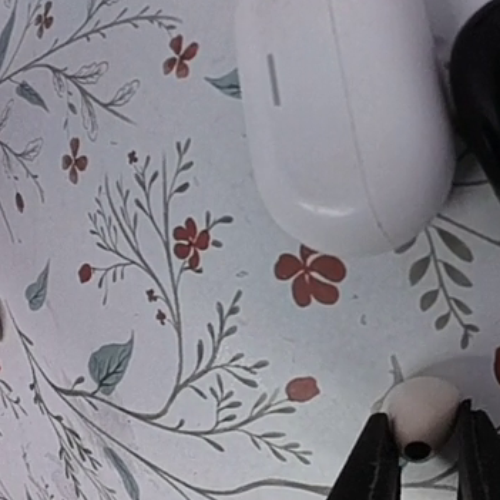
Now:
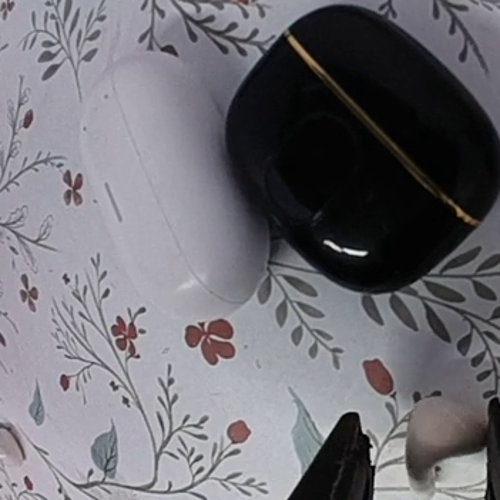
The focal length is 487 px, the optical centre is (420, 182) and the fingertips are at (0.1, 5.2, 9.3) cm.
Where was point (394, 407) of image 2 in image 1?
out of view
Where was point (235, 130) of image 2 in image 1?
[468, 49]
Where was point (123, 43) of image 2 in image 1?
out of view
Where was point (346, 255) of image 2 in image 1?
out of view
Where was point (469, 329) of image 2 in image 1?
out of view
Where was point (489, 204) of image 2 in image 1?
out of view
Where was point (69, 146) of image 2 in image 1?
[190, 8]
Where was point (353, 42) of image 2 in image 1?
out of view
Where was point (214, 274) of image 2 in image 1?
[394, 202]
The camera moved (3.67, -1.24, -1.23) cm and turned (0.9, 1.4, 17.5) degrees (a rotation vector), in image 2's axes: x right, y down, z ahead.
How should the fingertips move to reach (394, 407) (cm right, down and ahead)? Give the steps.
Match in image 1: out of view, so can't triangulate
Estimated depth ≈ 10.7 cm
Right of the camera ≈ -0.6 cm
Down from the camera ≈ 5.3 cm
From the fingertips = (right, down, depth) - fingertips = (-0.6, 5.3, 10.7) - (0.1, 5.2, 9.3) = (-0.7, 0.1, 1.4) cm
Would the fingertips close on that exact spot? maybe
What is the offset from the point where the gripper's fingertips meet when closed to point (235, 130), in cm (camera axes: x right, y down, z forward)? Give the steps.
Match in image 1: (468, 49)
Lens distortion: large, but it mostly cancels out here
Without the rotation = (468, 49) rotated by (-0.9, -1.4, -17.5) degrees = (415, 51)
Parallax in x = 415 - 235 = 180 px
Pixels from centre = 415 - 420 = -5 px
Depth = (focal length · move right - pixels from centre · move ahead) / parallax = (487 · 3.67 - (-5) · (-1.23)) / 180 = (1787.29 - 6.15) / 180 = 1781.14 / 180 = 9.9 cm
Right of the camera ≈ -4.0 cm
Down from the camera ≈ -1.1 cm
From the fingertips = (right, down, depth) - fingertips = (-4.0, -1.1, 9.9) - (0.1, 5.2, 9.3) = (-4.1, -6.3, 0.6) cm
Would the fingertips close on that exact spot? no
